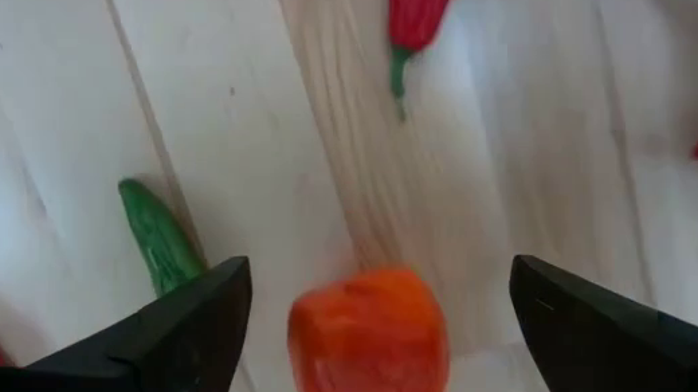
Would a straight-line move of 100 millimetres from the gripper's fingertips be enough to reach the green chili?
Yes
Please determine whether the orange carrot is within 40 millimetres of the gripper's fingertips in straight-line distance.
Yes
